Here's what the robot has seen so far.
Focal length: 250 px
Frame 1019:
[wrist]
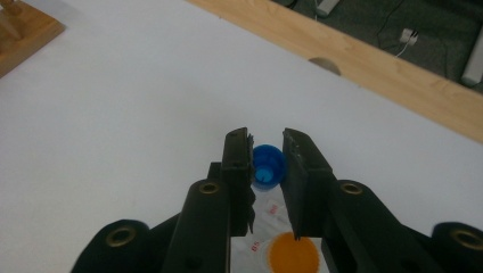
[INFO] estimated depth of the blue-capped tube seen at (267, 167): 89 millimetres
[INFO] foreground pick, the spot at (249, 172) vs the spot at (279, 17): The spot at (249, 172)
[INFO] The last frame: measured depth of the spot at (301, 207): 77 millimetres
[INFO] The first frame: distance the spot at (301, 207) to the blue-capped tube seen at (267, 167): 19 millimetres
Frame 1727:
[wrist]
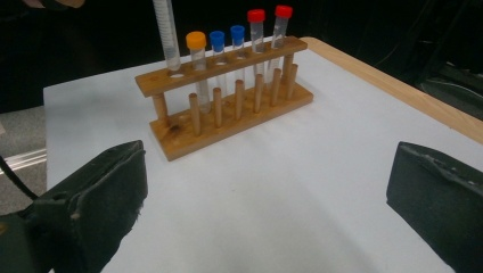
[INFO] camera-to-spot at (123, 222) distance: 72 millimetres
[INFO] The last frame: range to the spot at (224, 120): 337 millimetres
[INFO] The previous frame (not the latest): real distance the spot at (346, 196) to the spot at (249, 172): 29 millimetres
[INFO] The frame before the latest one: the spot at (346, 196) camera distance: 67 millimetres
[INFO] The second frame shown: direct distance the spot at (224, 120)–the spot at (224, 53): 87 millimetres
